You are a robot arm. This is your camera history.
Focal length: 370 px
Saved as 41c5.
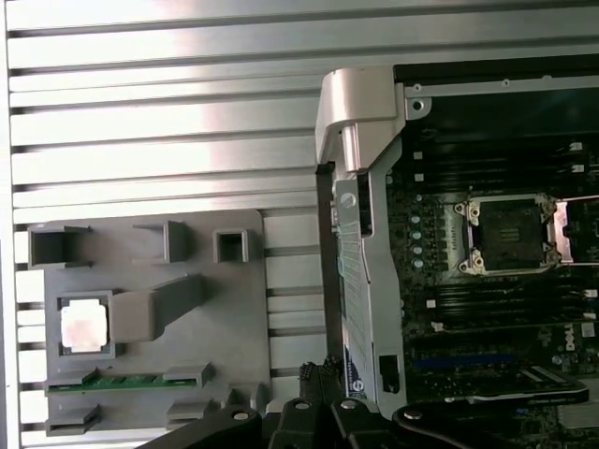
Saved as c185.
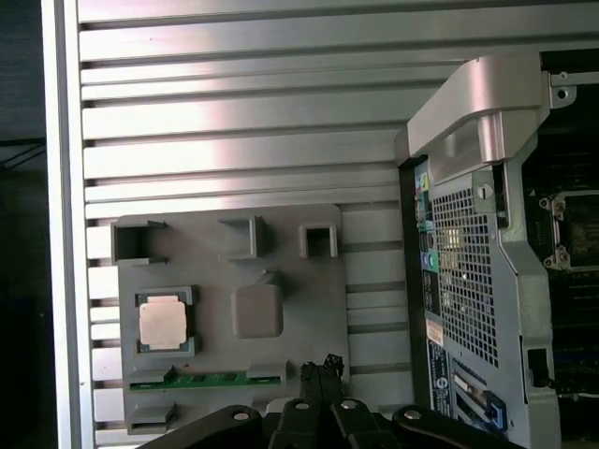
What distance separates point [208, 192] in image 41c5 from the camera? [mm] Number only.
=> 372
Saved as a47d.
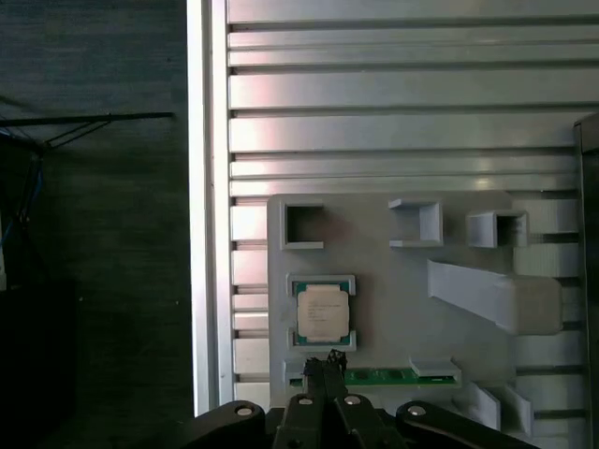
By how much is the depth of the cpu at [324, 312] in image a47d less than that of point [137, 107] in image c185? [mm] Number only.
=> 58
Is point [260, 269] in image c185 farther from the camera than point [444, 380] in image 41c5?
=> yes
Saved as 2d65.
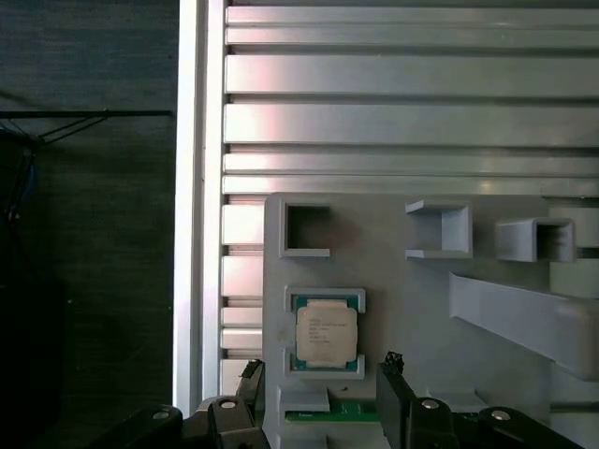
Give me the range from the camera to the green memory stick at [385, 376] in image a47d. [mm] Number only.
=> 312
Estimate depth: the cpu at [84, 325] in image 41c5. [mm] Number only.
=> 346
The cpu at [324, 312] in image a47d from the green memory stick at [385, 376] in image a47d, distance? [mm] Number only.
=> 75
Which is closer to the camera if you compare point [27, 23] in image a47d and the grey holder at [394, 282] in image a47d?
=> grey holder at [394, 282] in image a47d
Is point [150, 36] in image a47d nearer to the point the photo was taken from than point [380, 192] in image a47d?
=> no
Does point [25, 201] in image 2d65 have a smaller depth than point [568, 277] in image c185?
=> no
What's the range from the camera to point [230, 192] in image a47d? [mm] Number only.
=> 338
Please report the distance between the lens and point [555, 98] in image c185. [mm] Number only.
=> 198
